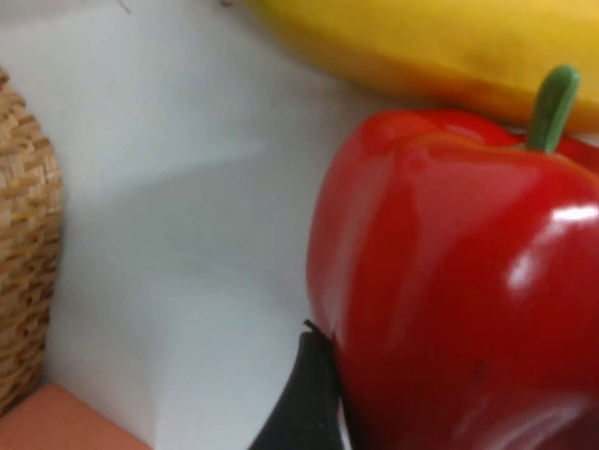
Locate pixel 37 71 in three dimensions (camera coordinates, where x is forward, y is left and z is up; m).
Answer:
(0.144, 0.068, 0.040)

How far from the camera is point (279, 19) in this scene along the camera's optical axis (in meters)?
0.119

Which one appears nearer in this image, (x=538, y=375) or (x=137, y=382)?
(x=538, y=375)

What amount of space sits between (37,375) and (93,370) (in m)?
0.018

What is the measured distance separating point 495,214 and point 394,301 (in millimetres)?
18

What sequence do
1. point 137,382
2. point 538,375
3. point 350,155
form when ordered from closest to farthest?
point 538,375
point 350,155
point 137,382

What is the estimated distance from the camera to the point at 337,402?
87mm

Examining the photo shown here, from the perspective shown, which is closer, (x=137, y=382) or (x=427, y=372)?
(x=427, y=372)

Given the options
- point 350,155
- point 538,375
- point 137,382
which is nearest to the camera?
point 538,375

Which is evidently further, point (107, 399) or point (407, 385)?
point (107, 399)

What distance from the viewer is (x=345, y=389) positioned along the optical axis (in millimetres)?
88

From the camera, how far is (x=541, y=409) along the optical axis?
0.251ft

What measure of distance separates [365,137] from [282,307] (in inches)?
2.28

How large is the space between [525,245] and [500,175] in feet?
0.035

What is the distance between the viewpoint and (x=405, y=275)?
78 mm

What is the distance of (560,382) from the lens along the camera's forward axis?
0.074 metres

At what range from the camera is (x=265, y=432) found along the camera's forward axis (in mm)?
77

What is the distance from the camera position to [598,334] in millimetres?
73

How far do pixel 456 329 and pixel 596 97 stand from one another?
2.57 inches

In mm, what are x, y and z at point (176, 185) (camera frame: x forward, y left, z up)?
(145, 32, 10)

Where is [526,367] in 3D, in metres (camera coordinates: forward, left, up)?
(0.073, -0.029, -0.018)

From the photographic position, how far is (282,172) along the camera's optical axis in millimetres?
145

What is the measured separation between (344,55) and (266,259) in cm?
5.5
